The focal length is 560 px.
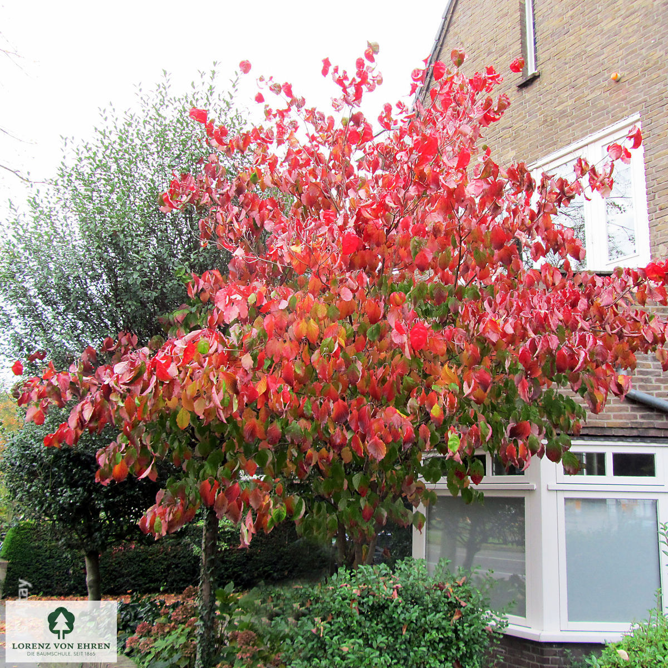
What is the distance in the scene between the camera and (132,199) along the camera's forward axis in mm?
6656

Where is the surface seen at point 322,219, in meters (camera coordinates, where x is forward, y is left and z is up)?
(4.09, 0.09, 0.84)

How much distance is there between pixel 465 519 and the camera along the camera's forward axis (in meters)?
6.64

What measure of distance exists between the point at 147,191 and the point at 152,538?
649 centimetres

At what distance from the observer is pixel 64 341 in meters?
6.54

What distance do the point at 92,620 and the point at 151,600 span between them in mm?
1413

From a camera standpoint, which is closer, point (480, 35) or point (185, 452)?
point (185, 452)

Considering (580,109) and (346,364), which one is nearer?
(346,364)

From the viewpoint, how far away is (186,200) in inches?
190

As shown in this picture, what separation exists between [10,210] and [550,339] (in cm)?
641

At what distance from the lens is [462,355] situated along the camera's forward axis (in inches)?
143

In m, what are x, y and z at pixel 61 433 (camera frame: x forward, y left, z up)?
(3.33, 1.63, -0.59)

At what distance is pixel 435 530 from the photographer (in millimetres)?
6969

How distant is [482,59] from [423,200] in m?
6.29

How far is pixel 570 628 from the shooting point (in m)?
5.55

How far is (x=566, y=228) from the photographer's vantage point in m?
4.76

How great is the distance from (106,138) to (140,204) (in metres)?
1.01

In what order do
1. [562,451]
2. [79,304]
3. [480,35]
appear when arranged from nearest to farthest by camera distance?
1. [562,451]
2. [79,304]
3. [480,35]

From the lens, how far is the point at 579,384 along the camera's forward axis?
4.19m

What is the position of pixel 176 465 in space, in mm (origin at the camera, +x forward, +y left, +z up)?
(3662, 1030, -862)

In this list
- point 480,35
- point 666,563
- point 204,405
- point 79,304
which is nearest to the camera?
point 204,405

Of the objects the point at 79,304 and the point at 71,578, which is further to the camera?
the point at 71,578

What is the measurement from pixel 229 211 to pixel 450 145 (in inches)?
74.9
